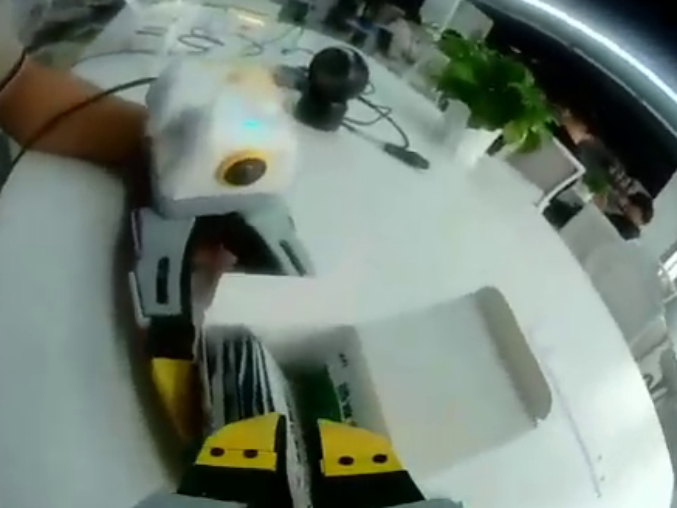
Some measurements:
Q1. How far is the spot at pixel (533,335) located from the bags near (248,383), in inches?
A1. It's about 16.6in.

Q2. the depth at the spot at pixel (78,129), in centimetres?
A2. The spot at pixel (78,129) sits about 21.2cm away.

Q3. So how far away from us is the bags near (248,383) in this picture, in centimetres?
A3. Around 12.4cm.

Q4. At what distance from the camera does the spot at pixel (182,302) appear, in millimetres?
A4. Its depth is about 153mm.

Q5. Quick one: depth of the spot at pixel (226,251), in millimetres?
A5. The depth is 215mm.

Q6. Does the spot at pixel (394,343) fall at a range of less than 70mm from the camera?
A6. no

